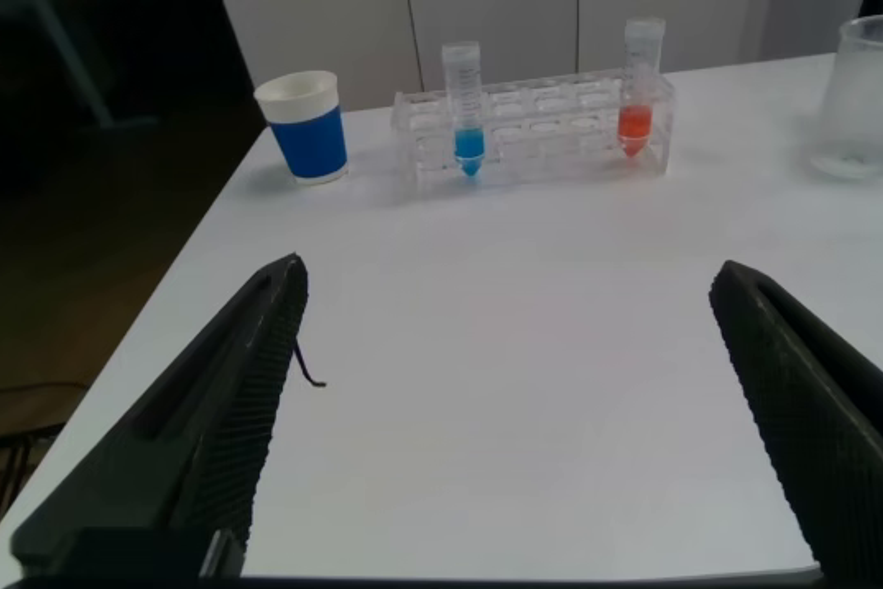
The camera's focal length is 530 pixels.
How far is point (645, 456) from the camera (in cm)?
26.9
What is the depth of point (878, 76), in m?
0.384
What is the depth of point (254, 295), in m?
0.099
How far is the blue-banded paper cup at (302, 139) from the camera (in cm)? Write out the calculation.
True size ≈ 10.8 cm
Endpoints: (294, 74), (308, 183)
Apparent size = √((308 − 294)² + (183 − 74)²) = 110 px
Distance = focal length × true size ÷ apparent size = 530 × 10.8 ÷ 110 = 52.0 cm
